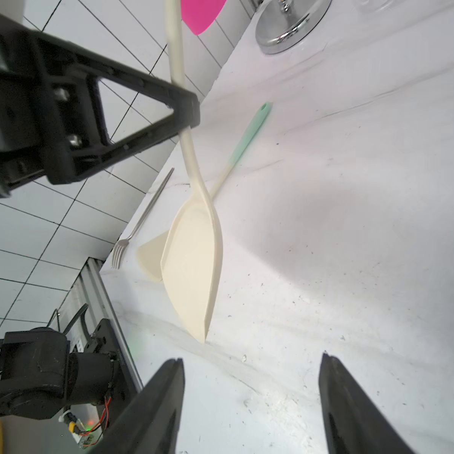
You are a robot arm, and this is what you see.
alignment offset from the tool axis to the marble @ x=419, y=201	right: 157 millimeters and up: 3 millimeters
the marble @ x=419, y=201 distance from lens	236 millimeters
